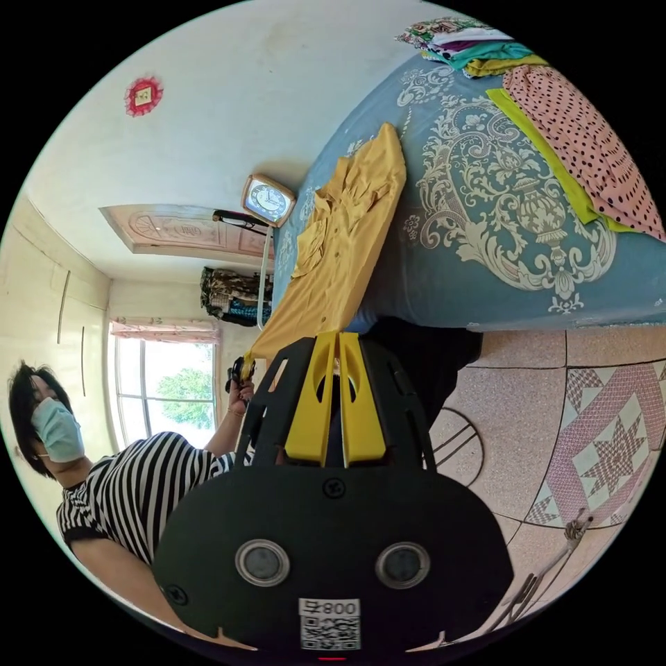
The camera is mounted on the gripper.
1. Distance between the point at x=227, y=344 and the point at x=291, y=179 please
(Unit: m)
As the crow flies, the point at x=227, y=344 to the point at x=291, y=179 is 3.11 metres.
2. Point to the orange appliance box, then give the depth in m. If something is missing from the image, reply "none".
none
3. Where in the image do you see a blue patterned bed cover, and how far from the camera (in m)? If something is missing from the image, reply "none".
x=485, y=207, 0.21 metres
